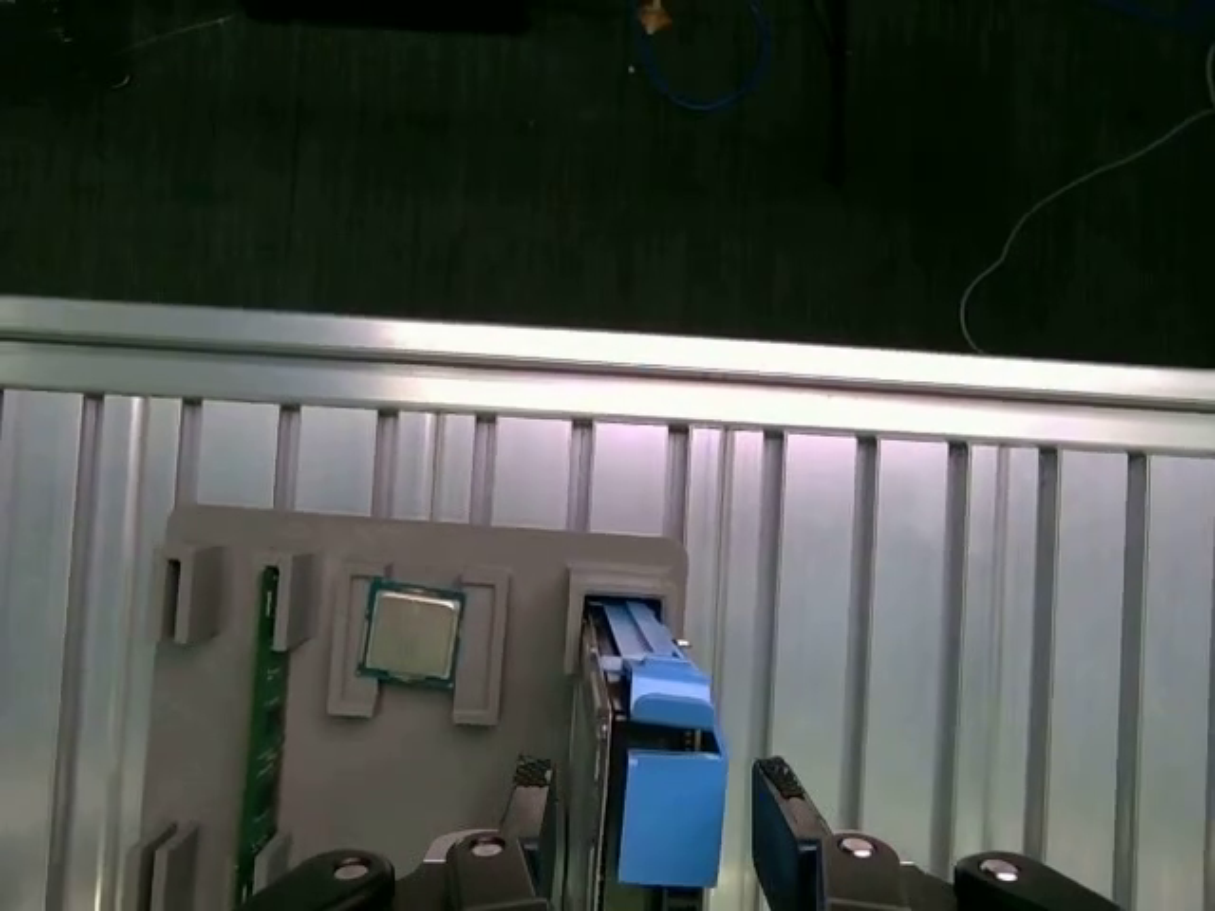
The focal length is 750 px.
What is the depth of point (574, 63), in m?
1.143
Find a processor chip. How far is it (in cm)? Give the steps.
Pixel: (411, 644)
Edges: (405, 682), (417, 586)
Size in pixels = sqrt((417 - 405)**2 + (682 - 586)**2) = 97 px
Actual size ~ 3.7 cm
Distance from the camera = focal length * actual size / size in pixels = 750 * 3.7 / 97 = 28.6 cm
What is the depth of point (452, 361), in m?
0.307
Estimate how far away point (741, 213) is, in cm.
115.1
